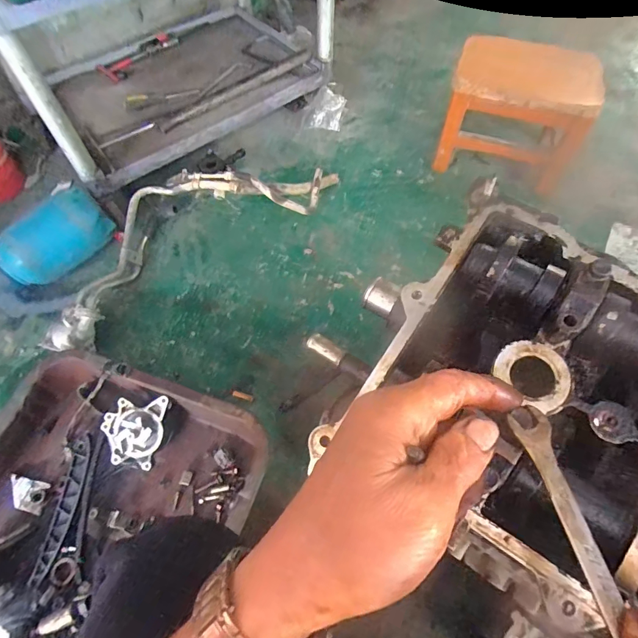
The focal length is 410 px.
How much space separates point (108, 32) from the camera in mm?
1135

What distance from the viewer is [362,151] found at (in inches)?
42.07

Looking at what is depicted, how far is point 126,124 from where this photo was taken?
1.07 metres

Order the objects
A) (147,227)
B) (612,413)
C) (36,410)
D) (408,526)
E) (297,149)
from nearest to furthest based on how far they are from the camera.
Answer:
(408,526) < (612,413) < (36,410) < (147,227) < (297,149)

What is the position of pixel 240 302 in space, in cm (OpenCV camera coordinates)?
(-16.8, -3.7, 88.5)

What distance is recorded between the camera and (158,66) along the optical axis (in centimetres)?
109.3

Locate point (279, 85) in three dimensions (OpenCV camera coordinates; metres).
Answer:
(-0.101, -0.605, 1.058)

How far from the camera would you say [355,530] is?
0.15 metres

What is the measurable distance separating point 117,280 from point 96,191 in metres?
0.21

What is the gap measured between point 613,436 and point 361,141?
3.308 feet

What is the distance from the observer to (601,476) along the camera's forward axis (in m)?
0.23

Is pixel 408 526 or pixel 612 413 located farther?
pixel 612 413

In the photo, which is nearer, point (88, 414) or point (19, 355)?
point (88, 414)

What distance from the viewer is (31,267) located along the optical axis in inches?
33.49

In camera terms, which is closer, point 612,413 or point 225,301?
point 612,413

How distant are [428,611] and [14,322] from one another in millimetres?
898

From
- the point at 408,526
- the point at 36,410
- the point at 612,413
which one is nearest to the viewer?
the point at 408,526

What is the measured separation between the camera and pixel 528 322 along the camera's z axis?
244mm

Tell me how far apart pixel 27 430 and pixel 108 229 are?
0.44 m

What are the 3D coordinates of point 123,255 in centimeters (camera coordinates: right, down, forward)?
(-41.9, -13.8, 89.0)

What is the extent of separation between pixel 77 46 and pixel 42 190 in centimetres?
38.9

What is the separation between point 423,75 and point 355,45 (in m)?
0.26

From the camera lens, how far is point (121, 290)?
859 mm
